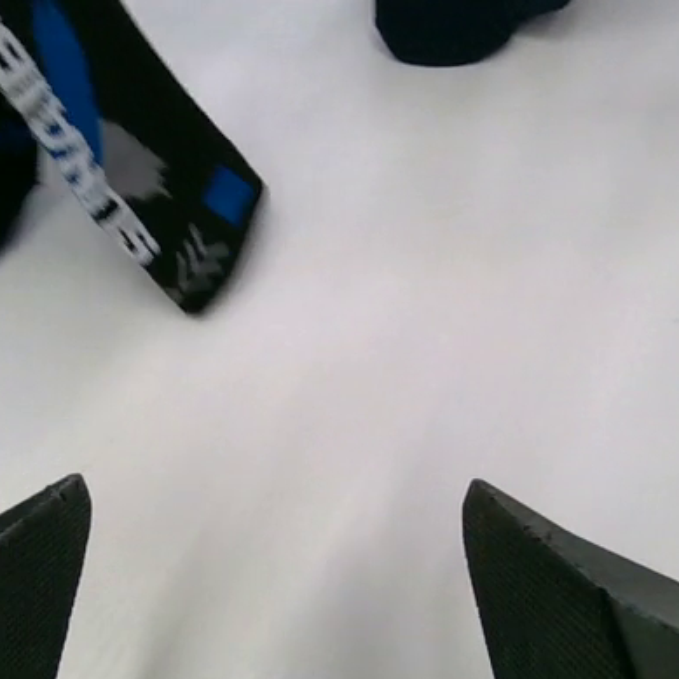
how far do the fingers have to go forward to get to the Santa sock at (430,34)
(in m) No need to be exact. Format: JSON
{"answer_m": 0.29}
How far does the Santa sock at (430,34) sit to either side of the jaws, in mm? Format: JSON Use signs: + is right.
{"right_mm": 75}
